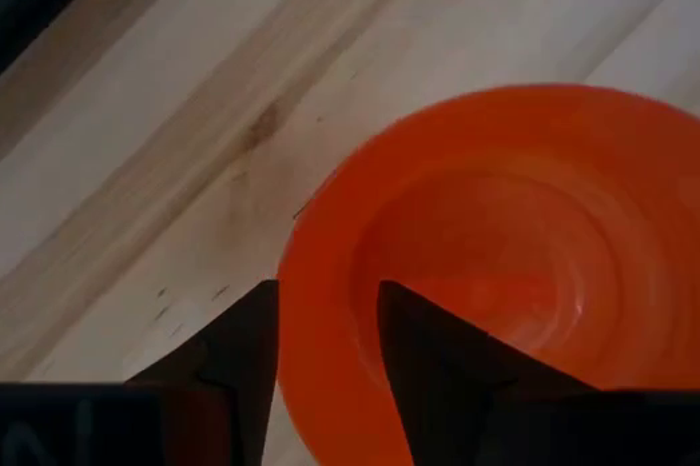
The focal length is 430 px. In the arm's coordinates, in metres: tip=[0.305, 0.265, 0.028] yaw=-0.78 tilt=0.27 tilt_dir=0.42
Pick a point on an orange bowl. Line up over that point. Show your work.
Orange bowl: at (568, 273)
Where the gripper would land: (315, 273)
Gap right in the image ~ 0.084 m
Gap up in the image ~ 0.000 m
Image right, in the arm's axes = (cos(yaw), sin(yaw)) = (cos(-0.78), sin(-0.78)) = (0.711, -0.703)
Image up, in the arm's axes = (-sin(yaw), cos(yaw)) = (0.703, 0.711)
Move = gap right * image right + gap up * image up = 0.084 * (0.711, -0.703) + 0.000 * (0.703, 0.711) = (0.060, -0.059) m
New position = tip + move = (0.305, 0.265) + (0.060, -0.059) = (0.365, 0.206) m
Length of the move = sqrt(0.060**2 + (-0.059)**2) = 0.084 m
Lined up already (within 0.02 m)? 0.084 >= 0.02, so no
